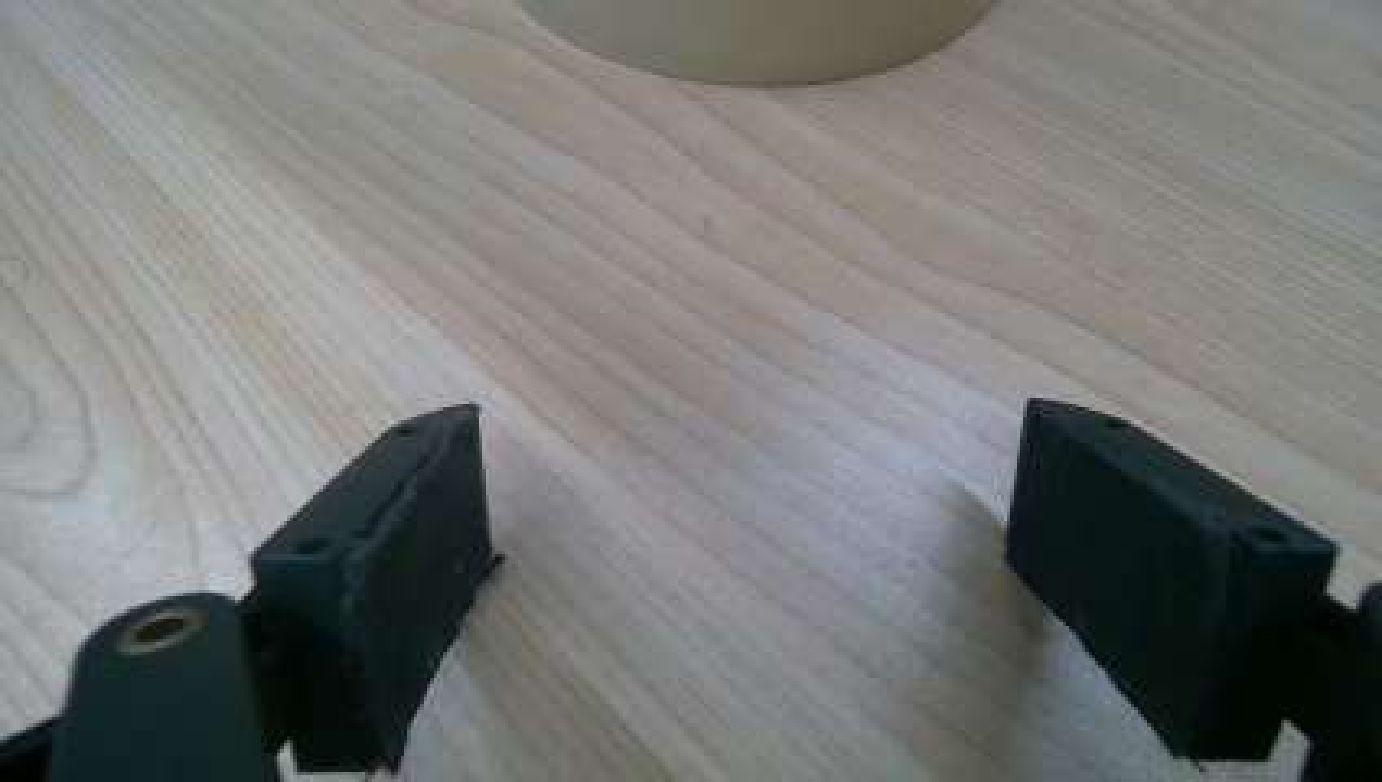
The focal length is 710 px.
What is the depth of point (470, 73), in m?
0.15
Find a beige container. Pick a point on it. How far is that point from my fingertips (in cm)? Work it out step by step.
Where the fingertips would meet: at (745, 431), depth ≈ 11.2 cm
Beige container: at (735, 40), depth ≈ 14.3 cm
Forward = object depth - fingertip depth = 14.3 - 11.2 = 3.1 cm
Right of the fingertips ≈ 0.0 cm
Down from the fingertips ≈ -7.7 cm
Total distance = sqrt(forward^2 + right^2 + down^2) = sqrt(3.1^2 + 0.0^2 + (-7.7)^2) = 8.3 cm
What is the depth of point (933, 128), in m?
0.14
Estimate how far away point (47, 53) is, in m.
0.16
